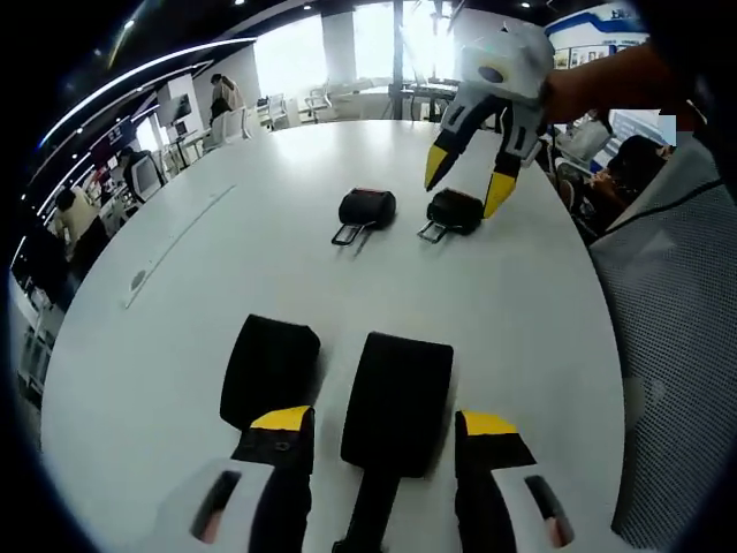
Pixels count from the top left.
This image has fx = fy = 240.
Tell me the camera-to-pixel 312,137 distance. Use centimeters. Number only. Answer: 50.1
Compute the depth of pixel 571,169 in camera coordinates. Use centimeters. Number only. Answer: 74.6
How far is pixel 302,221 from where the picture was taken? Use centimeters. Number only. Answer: 24.9
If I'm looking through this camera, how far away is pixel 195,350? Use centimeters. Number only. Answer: 15.3
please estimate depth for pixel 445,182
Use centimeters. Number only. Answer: 29.9
